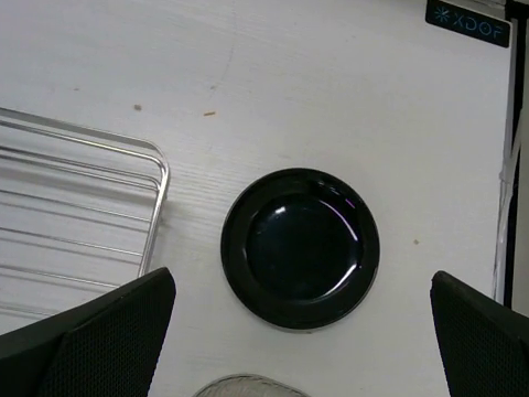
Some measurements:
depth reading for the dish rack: 381 millimetres
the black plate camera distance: 416 millimetres
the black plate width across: 148 millimetres
